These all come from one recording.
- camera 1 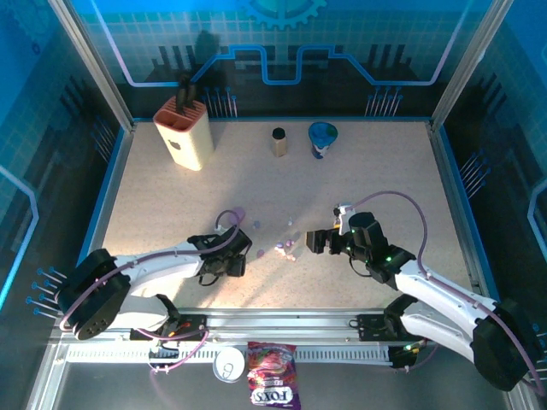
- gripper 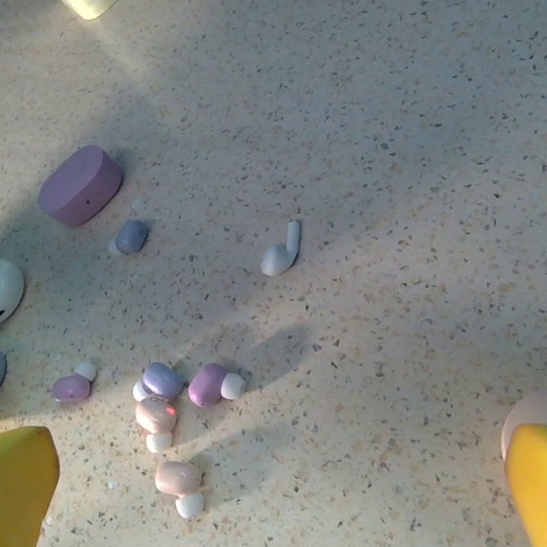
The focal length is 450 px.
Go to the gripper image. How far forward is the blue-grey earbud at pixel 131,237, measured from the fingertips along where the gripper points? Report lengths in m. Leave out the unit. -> 0.193
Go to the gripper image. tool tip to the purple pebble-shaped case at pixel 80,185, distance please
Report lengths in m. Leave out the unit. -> 0.263
